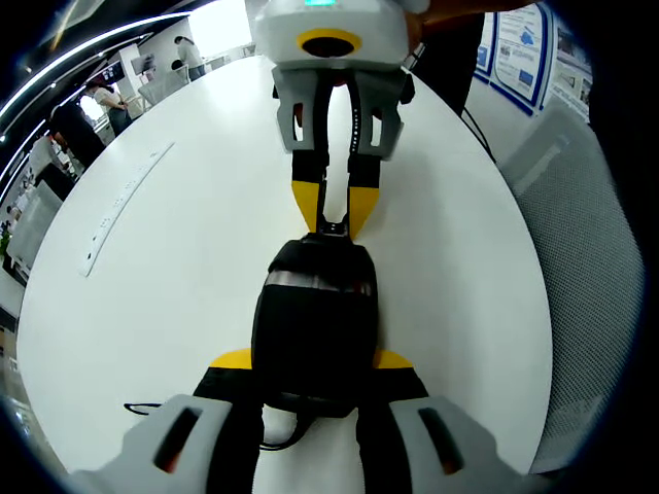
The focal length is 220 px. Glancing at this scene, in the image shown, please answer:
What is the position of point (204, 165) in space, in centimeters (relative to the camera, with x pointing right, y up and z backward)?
(-16.1, 11.5, -25.6)

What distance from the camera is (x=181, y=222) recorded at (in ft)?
0.663

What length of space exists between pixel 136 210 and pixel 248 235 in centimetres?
20.6

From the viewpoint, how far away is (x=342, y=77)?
4.60 inches

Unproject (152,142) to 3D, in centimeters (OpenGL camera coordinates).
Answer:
(-39.1, 24.6, -35.1)

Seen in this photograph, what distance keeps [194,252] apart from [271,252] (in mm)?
78

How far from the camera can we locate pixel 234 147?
0.272 meters

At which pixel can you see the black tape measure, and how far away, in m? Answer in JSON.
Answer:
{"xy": [315, 305], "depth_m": 0.082}

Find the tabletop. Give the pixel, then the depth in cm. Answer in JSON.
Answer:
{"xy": [184, 257], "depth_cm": 17.8}

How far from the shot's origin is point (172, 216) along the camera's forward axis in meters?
0.209

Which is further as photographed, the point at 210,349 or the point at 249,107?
the point at 249,107

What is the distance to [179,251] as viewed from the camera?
182 millimetres

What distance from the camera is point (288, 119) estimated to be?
134 mm

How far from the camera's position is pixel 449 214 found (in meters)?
0.190

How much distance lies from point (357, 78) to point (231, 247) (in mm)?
166

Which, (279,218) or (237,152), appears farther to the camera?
(237,152)

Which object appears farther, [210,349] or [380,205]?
[380,205]

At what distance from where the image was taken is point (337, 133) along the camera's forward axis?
0.895ft

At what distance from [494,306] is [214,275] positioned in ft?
0.796
